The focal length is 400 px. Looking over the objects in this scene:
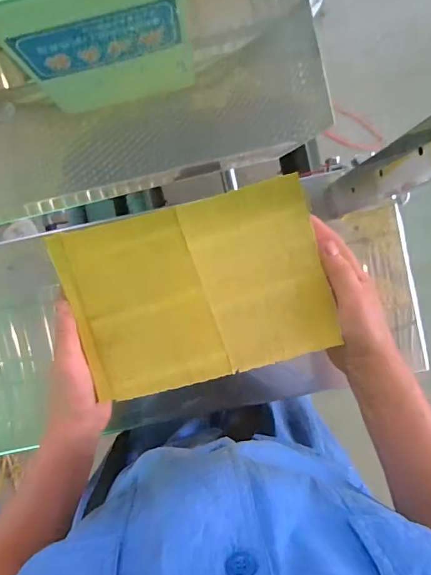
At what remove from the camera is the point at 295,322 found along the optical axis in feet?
1.217

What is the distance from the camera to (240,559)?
0.715 ft

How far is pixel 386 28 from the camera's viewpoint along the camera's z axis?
1.135m

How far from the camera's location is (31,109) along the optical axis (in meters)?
1.003

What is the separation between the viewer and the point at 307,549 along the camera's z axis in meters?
0.230

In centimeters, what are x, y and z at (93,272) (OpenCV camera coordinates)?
(-11.1, -1.3, 36.1)

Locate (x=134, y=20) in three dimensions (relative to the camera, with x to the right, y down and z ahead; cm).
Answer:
(-11.5, -37.6, 56.7)

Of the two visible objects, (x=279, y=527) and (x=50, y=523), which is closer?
(x=279, y=527)

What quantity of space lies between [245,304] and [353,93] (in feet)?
3.518

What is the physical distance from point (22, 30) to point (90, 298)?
425 mm

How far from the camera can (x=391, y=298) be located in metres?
0.487

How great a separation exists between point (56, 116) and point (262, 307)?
94.3cm

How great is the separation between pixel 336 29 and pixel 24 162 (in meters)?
0.953

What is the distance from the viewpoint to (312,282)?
36.8 cm

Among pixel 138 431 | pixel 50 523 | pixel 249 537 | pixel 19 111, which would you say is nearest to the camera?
pixel 249 537

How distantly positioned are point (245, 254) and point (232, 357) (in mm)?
95

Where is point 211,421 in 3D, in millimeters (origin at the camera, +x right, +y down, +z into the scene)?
(-7, 189, 567)

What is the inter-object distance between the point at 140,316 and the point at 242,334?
95 mm

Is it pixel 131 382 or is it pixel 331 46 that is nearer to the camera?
pixel 131 382

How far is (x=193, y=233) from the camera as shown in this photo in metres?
0.364

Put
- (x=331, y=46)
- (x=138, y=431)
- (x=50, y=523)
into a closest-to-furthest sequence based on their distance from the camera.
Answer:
(x=50, y=523) → (x=138, y=431) → (x=331, y=46)

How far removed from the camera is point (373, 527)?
252mm

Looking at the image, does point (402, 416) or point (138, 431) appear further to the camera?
point (138, 431)
